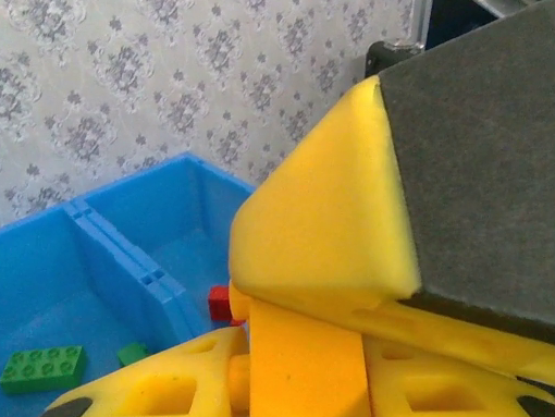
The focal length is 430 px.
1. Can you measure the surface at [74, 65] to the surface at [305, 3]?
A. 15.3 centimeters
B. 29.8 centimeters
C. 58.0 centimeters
B
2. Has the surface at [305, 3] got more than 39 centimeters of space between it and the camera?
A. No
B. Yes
B
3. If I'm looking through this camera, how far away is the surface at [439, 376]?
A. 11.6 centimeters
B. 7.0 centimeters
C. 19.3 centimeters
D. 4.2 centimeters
B
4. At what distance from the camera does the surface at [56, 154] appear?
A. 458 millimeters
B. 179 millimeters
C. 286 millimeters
A
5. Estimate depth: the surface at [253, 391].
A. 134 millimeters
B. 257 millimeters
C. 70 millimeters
C
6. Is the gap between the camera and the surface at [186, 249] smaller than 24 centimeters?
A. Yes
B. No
B
